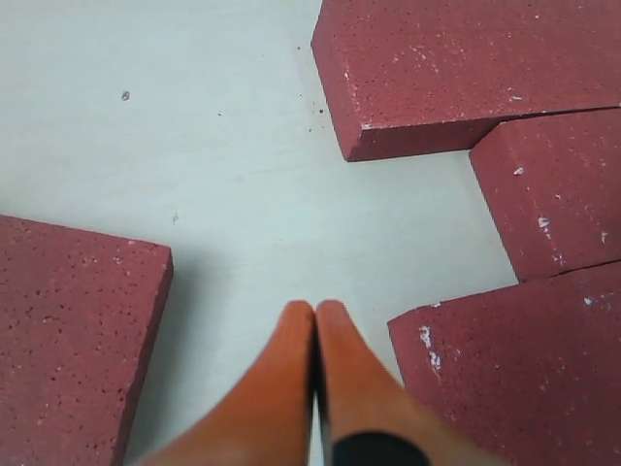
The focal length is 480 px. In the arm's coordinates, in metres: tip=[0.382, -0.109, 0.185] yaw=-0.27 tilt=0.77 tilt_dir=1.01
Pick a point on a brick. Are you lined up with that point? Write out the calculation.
Brick: at (82, 293)
Going straight down, the gripper lands at: (227, 373)
Gap right in the picture ≈ -0.082 m
Gap up in the picture ≈ 0.037 m
Picture right, in the arm's axes = (cos(yaw), sin(yaw)) = (cos(-0.27), sin(-0.27)) = (0.964, -0.267)
Picture up, in the arm's axes = (-sin(yaw), cos(yaw)) = (0.267, 0.964)
Move = gap right * picture right + gap up * picture up = -0.082 * (0.964, -0.267) + 0.037 * (0.267, 0.964) = (-0.069, 0.058) m
Target = tip + move = (0.382, -0.109) + (-0.069, 0.058) = (0.313, -0.051) m
Distance to move = sqrt((-0.069)^2 + 0.058^2) = 0.090 m
Lined up (within 0.02 m)? 0.090 >= 0.02, so no
